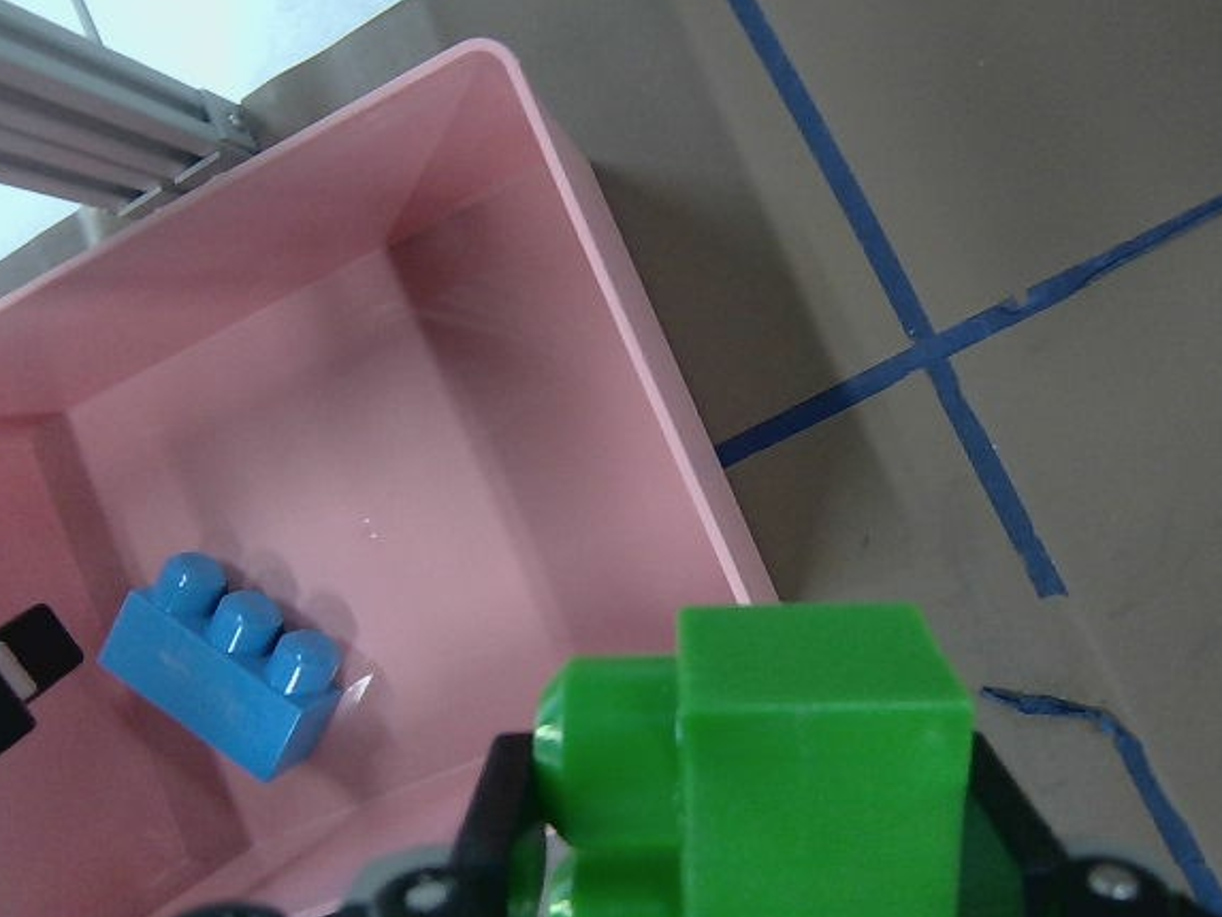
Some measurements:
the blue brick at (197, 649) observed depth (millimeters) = 416
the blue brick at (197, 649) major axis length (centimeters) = 10.0
